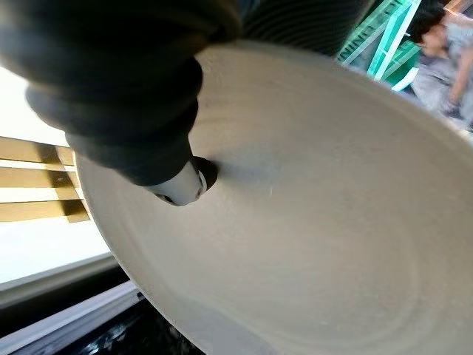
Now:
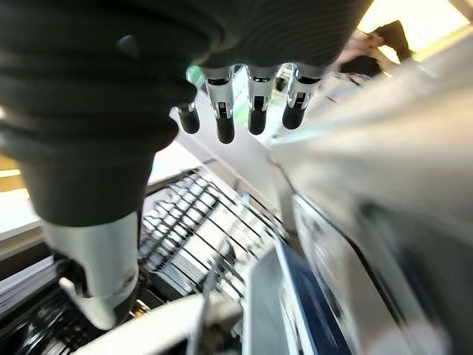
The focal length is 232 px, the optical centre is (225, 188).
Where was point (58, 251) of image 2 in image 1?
on the gripper
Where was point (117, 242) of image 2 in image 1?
moved
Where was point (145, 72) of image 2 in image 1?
on the gripper
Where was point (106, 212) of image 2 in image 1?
on the gripper
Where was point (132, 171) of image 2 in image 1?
on the gripper
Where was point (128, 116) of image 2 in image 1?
on the gripper
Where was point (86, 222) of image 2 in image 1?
on the gripper
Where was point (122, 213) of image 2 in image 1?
on the gripper
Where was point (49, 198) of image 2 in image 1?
on the gripper
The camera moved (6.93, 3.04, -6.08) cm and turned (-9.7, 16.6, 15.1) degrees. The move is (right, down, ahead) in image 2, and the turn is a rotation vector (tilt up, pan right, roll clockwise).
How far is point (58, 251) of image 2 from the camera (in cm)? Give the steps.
In image 1: it moves with the camera, so can't triangulate
Depth by eye ≈ 8.0 cm
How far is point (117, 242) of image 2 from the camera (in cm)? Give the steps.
In image 1: it moved, so can't triangulate
Depth by eye ≈ 8.3 cm
